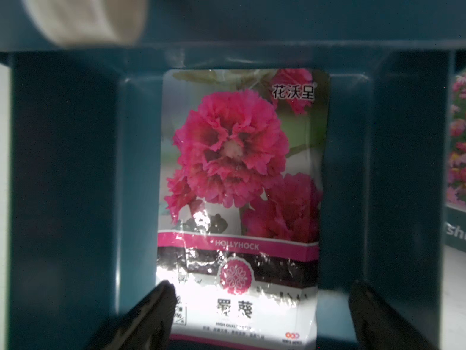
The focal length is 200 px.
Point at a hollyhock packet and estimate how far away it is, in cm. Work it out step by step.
Location: (239, 173)
Edges: (159, 205), (319, 213)
Size in pixels = sqrt((319 - 159)^2 + (213 - 205)^2) = 160 px
Physical size ≈ 11.0 cm
Depth = focal length * physical size / size in pixels = 200 * 11.0 / 160 = 13.8 cm
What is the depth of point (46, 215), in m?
0.106
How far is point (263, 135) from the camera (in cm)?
13.2
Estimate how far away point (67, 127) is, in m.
0.115
